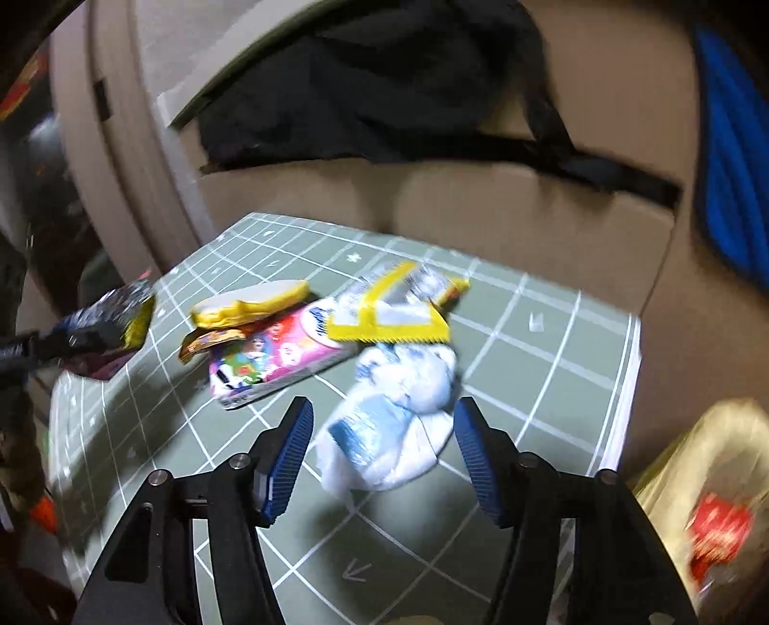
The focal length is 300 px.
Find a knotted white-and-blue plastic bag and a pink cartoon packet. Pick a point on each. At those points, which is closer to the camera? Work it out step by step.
Knotted white-and-blue plastic bag: pixel (390, 428), depth ~ 14.0 cm
Pink cartoon packet: pixel (294, 348), depth ~ 19.6 cm
Comparison: 14.0 < 19.6
Closer: knotted white-and-blue plastic bag
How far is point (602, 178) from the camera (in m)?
0.147
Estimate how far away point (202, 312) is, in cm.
19.4
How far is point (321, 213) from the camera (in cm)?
39.1
